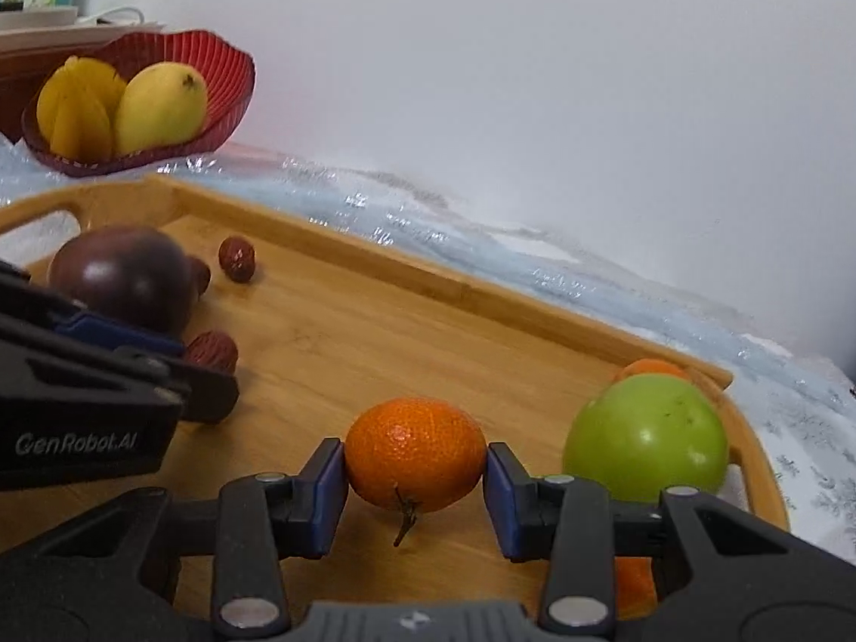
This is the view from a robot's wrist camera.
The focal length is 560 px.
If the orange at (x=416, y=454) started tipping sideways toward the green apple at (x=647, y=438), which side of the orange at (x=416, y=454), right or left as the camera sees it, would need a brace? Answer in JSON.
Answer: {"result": "right"}
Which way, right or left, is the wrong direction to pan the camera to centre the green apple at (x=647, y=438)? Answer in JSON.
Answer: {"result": "left"}
